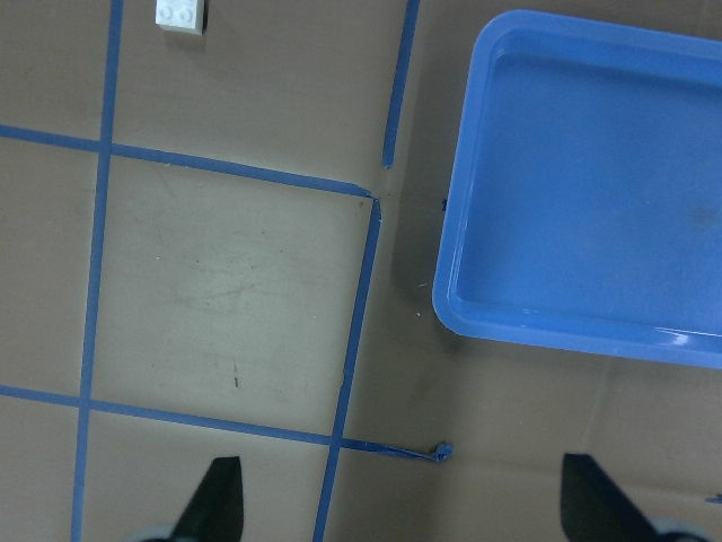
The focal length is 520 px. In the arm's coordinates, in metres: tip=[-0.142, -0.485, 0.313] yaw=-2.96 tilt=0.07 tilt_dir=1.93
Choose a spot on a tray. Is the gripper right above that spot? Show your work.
Tray: at (598, 203)
Going straight down, the gripper lands at: (373, 274)
Error right in the picture ≈ 0.199 m
Error up in the picture ≈ 0.061 m
Picture right, in the arm's axes = (cos(yaw), sin(yaw)) = (cos(-2.96), sin(-2.96)) = (-0.984, -0.181)
Picture up, in the arm's axes = (-sin(yaw), cos(yaw)) = (0.181, -0.984)
Move = error right × picture right + error up × picture up = 0.199 × (-0.984, -0.181) + 0.061 × (0.181, -0.984) = (-0.185, -0.096) m
Target = tip + move = (-0.142, -0.485) + (-0.185, -0.096) = (-0.327, -0.581) m
Distance to move = √((-0.185)² + (-0.096)²) = 0.208 m
Lined up (within 0.02 m)? 0.208 ≥ 0.02, so no
